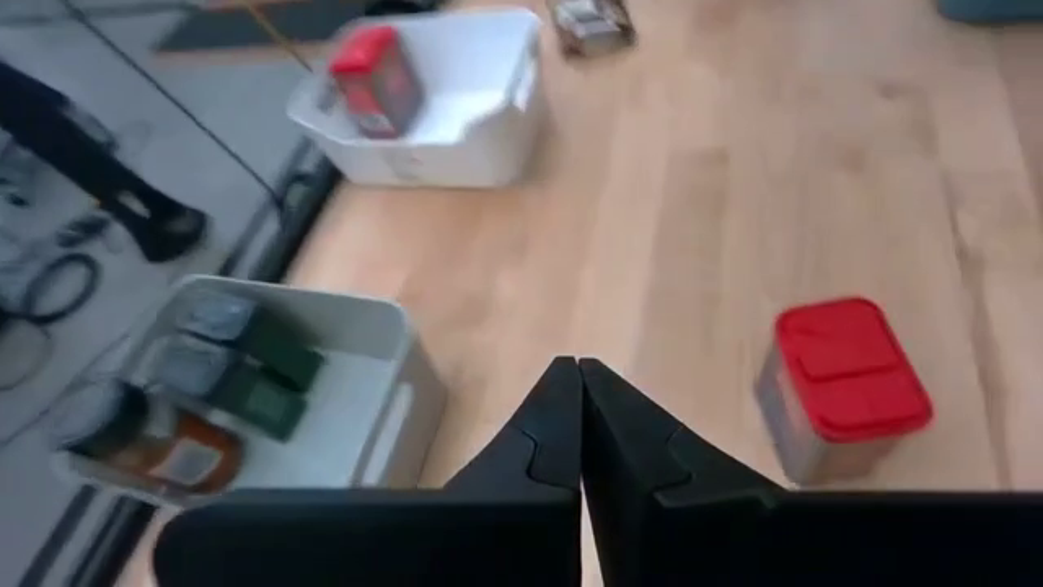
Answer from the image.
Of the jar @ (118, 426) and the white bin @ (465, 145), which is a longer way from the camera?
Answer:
My answer is the white bin.
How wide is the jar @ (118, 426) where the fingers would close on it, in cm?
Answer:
My estimate is 4.5 cm.
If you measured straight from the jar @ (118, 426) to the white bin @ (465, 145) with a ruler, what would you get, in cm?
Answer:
roughly 28.3 cm
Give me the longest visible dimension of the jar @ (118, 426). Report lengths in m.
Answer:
around 0.105 m
